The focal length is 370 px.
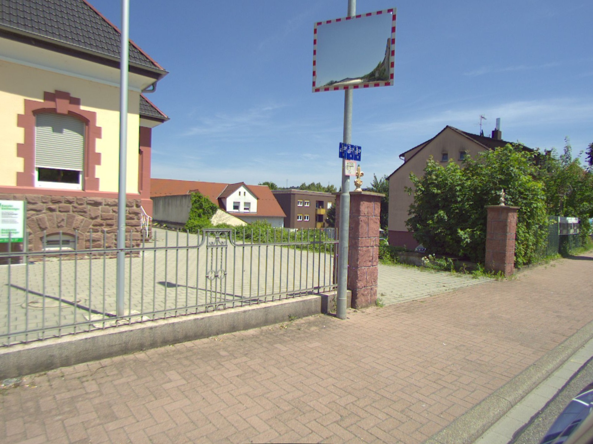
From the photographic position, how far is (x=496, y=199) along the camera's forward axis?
9.95 m

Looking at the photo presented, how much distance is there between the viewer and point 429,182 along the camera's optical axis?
1200 centimetres

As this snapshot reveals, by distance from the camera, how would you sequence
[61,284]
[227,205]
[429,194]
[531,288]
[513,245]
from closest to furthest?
[61,284] < [531,288] < [513,245] < [429,194] < [227,205]

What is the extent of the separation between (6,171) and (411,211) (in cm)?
1203

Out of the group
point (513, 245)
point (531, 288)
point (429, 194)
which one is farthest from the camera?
point (429, 194)

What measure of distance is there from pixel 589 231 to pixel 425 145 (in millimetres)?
21943

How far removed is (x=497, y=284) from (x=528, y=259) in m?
3.04

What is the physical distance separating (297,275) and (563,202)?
13.8 meters

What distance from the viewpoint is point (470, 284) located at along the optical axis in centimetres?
805

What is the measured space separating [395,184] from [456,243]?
104ft

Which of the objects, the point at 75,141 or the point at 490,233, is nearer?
the point at 490,233

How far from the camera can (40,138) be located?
32.6 ft

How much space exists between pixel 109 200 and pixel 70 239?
58.5 inches

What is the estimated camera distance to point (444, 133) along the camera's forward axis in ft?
122

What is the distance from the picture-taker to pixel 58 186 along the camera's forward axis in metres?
10.3

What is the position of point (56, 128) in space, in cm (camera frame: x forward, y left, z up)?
(1018, 674, 254)

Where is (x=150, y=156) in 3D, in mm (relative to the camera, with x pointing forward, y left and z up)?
(17233, 6904, 2974)

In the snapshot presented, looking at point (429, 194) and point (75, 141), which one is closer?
point (75, 141)

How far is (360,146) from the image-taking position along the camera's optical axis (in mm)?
5174

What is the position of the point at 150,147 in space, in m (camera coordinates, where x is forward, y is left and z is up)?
(17.19, 6.88, 3.41)

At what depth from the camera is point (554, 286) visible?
27.1 feet

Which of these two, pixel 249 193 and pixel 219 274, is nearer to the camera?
pixel 219 274

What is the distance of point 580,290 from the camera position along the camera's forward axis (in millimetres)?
7885
